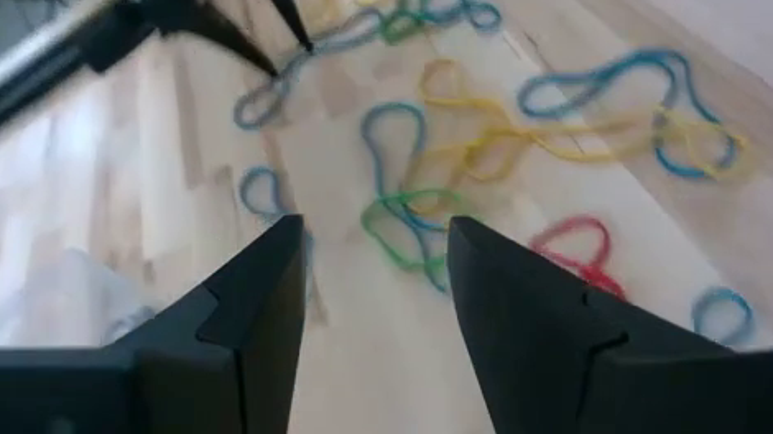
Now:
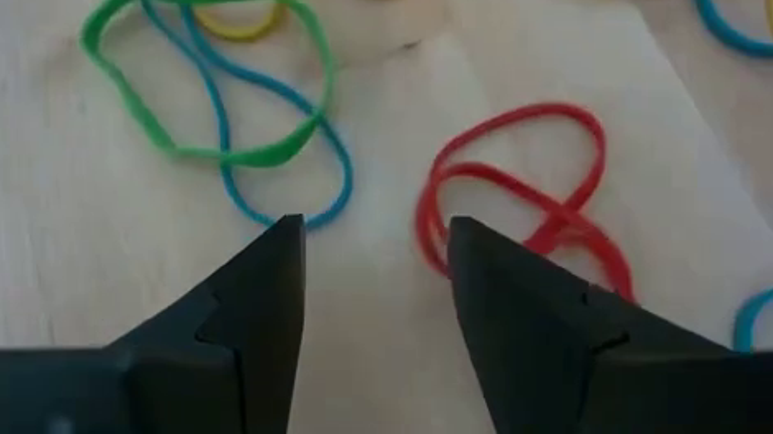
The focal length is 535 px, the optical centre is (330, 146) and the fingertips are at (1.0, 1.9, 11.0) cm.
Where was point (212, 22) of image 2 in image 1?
[414, 207]
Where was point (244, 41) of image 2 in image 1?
[428, 213]
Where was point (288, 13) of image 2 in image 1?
[447, 198]
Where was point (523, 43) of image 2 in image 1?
[563, 191]
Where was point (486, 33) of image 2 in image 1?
[543, 190]
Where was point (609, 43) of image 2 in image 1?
[609, 184]
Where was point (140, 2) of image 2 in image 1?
[383, 203]
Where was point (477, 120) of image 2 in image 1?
[542, 230]
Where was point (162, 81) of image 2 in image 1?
[395, 236]
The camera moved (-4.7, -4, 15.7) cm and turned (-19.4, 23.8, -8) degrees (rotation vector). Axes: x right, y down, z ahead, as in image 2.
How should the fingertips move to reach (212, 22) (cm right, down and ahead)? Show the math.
Same point in image 1: (414, 207)
Lens distortion: small
Corrected for the turn = (414, 207) rotated by (19.4, -23.8, 8) degrees = (189, 16)
Disparity in x = 189 - 212 = -23 px
Pixels from centre = 189 - 330 = -141 px
Depth = (focal length * move right - pixels from centre * move ahead) / disparity = (535 * (-4.7) - (-141) * 15.7) / (-23) = (-2514.5 - (-2213.7)) / (-23) = -300.8 / (-23) = 13.1 cm
Right of the camera = (x - centre x) * depth / focal length = (212 - 330) * 13.1 / 535 = -2.9 cm
Down from the camera = (y - centre y) * depth / focal length = (22 - 146) * 13.1 / 535 = -3.0 cm
Offset = (right, down, depth) - fingertips = (-2.9, -3.0, 13.1) - (1.0, 1.9, 11.0) = (-3.9, -4.9, 2.1) cm
Between the fingers? no
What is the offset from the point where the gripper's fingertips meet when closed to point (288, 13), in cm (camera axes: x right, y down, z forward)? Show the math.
Same point in image 1: (447, 198)
Lens distortion: small
Corrected for the turn = (447, 198) rotated by (19.4, -23.8, 8) degrees = (225, 12)
Disparity in x = 225 - 288 = -63 px
Pixels from centre = 225 - 330 = -105 px
Depth = (focal length * move right - pixels from centre * move ahead) / disparity = (535 * (-4.7) - (-105) * 15.7) / (-63) = (-2514.5 - (-1648.5)) / (-63) = -866 / (-63) = 13.7 cm
Right of the camera = (x - centre x) * depth / focal length = (288 - 330) * 13.7 / 535 = -1.1 cm
Down from the camera = (y - centre y) * depth / focal length = (13 - 146) * 13.7 / 535 = -3.4 cm
Offset = (right, down, depth) - fingertips = (-1.1, -3.4, 13.7) - (1.0, 1.9, 11.0) = (-2.1, -5.3, 2.7) cm
Between the fingers? no
